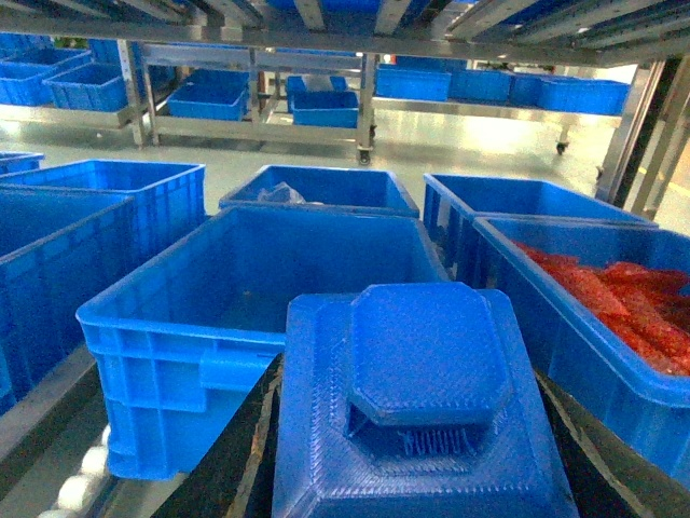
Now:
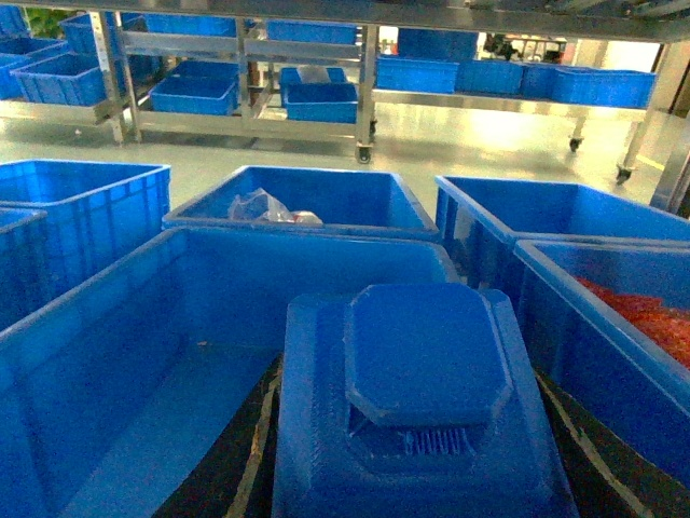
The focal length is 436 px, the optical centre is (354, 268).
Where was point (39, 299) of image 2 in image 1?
[130, 260]
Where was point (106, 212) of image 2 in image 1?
[164, 199]
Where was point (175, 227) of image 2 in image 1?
[229, 206]
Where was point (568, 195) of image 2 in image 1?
[533, 190]
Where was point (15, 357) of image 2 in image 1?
[166, 269]
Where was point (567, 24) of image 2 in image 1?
[525, 53]
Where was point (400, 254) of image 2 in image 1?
[391, 226]
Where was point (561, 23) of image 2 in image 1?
[520, 52]
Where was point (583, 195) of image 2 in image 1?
[545, 189]
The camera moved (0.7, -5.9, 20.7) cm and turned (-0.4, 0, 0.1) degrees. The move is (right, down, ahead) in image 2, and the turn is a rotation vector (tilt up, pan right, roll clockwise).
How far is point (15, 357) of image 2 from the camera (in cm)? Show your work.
Match in image 1: (166, 269)
Lens distortion: small
Corrected for the turn = (166, 269) rotated by (0.4, 0, -0.1) degrees = (166, 266)
Parallax in x = 166 - 15 = 151 px
Pixels from centre = 166 - 354 = -188 px
Depth = (focal length * move right - pixels from centre * move ahead) / parallax = (436 * 0.7 - (-188) * 20.7) / 151 = (305.2 - (-3891.6)) / 151 = 4196.8 / 151 = 27.8 cm
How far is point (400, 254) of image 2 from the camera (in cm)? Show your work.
Match in image 1: (391, 226)
Lens distortion: small
Corrected for the turn = (391, 226) rotated by (0.4, 0, -0.1) degrees = (391, 223)
Parallax in y = 223 - 254 = -31 px
Pixels from centre = 223 - 268 = -45 px
Depth = (focal length * move down - pixels from centre * move ahead) / parallax = (436 * (-5.9) - (-45) * 20.7) / (-31) = (-2572.4 - (-931.5)) / (-31) = -1640.9 / (-31) = 52.9 cm
